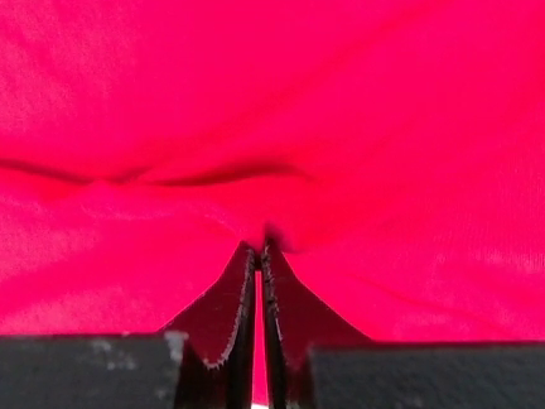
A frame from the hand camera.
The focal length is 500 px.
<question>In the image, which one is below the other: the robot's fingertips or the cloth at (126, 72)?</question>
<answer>The robot's fingertips.</answer>
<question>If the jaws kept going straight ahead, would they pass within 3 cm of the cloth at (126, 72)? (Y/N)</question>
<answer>N.</answer>
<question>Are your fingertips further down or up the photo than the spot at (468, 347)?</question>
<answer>Up.</answer>
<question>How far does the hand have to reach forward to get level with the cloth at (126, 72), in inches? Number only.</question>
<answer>1.9</answer>
